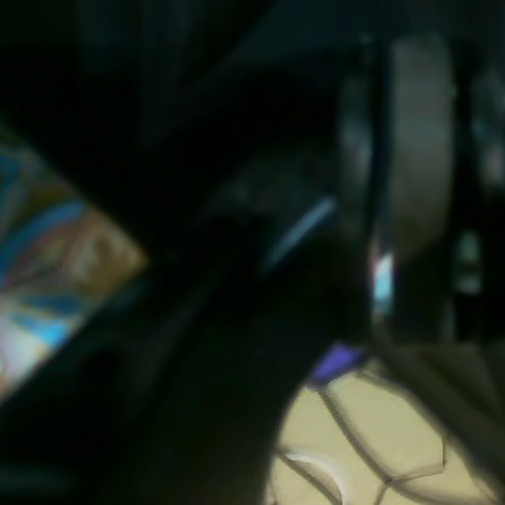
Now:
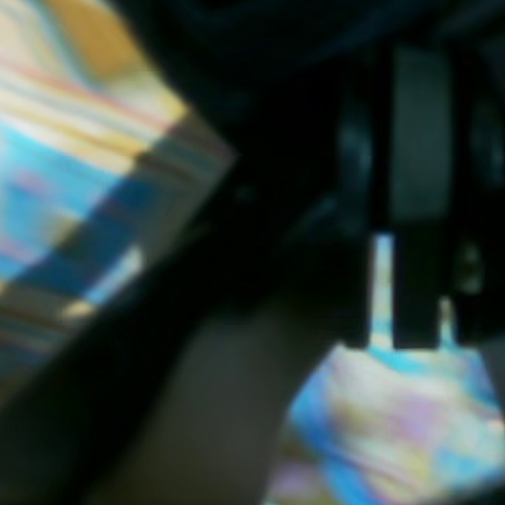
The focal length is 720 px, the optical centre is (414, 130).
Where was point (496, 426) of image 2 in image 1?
hidden
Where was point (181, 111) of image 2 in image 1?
out of view
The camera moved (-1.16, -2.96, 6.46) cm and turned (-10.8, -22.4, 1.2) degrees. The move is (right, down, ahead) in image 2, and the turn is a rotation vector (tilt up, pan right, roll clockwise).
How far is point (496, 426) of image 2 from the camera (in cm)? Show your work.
In image 1: hidden, so can't triangulate
Estimated depth ~ 14.7 cm
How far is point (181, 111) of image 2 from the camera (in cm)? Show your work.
In image 1: out of view, so can't triangulate
Estimated depth ~ 11.5 cm
